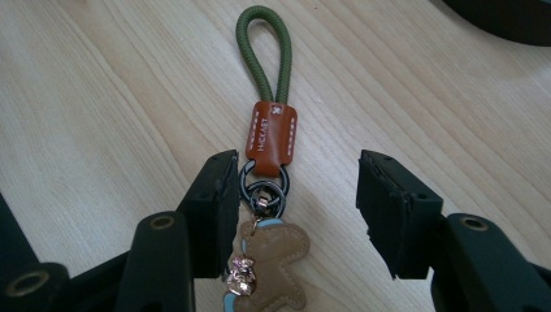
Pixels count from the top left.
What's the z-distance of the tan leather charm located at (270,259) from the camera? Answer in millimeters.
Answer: approximately 141 millimetres
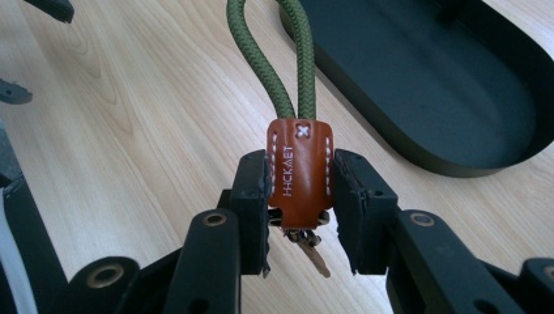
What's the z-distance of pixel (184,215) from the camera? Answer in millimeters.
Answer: approximately 240 millimetres
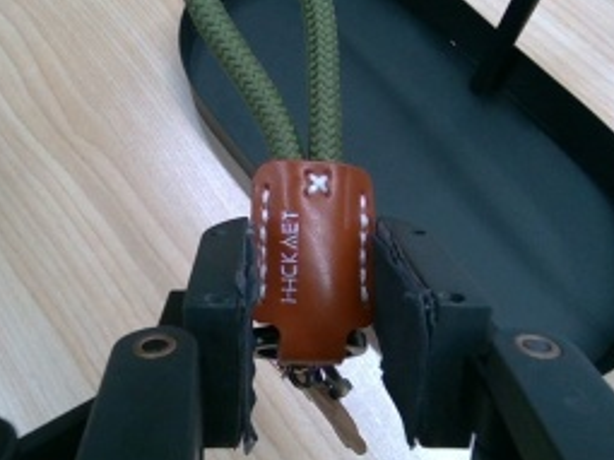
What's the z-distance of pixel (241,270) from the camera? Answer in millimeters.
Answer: approximately 85 millimetres
